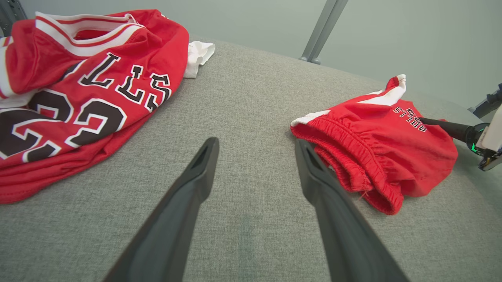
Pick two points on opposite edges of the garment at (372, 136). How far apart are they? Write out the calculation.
True span: about 12.3 cm
Opposite edges: (346, 101), (417, 196)
Span in pixels = sqrt((417 - 346)^2 + (196 - 101)^2) = 119 px
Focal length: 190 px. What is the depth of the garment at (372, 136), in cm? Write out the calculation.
Depth = focal length * true span / span in pixels = 190 * 12.3 / 119 = 19.6 cm
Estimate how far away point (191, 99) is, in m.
0.22
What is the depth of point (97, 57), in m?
0.18
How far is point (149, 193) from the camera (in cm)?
15.1
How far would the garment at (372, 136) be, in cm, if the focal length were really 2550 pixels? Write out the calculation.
Depth = focal length * true span / span in pixels = 2550 * 12.3 / 119 = 263.6 cm
